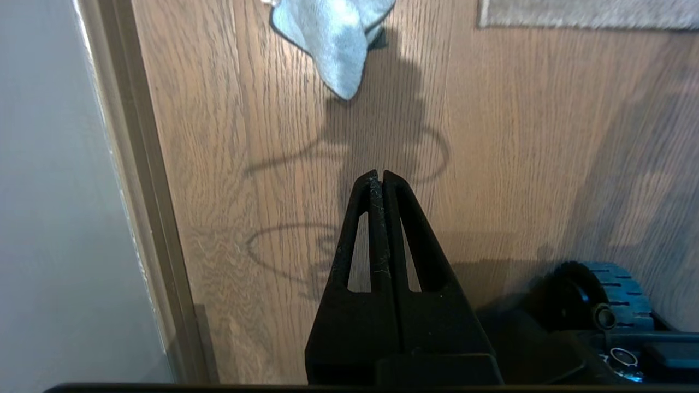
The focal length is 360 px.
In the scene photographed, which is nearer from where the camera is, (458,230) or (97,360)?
(97,360)

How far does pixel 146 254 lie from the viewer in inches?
18.17

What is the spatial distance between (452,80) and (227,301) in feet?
1.547

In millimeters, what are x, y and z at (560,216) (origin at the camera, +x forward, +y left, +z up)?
(514, -304, -19)

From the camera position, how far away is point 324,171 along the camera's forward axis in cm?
48.8

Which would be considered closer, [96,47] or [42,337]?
[42,337]

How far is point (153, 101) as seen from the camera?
0.446 meters

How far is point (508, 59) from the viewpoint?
1.406 feet

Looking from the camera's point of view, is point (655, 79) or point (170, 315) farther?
point (170, 315)

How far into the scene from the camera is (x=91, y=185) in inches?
14.61

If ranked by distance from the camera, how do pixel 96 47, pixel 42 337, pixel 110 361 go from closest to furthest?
pixel 42 337 < pixel 96 47 < pixel 110 361

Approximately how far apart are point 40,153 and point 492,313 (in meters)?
0.615

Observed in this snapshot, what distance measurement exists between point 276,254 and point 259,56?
27.8cm

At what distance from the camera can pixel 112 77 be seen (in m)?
0.378

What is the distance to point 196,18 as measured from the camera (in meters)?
0.410

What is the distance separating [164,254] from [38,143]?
0.728ft

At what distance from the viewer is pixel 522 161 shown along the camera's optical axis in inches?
18.92

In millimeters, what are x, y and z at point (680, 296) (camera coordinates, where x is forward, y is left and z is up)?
(566, -527, -147)

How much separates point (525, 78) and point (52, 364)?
59.2 centimetres

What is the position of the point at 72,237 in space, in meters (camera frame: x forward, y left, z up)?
(0.349, 0.273, -0.033)

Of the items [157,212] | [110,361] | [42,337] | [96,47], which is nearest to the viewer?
[42,337]

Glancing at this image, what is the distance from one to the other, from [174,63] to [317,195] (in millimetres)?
241

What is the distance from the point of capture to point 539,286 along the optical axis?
1.848 ft
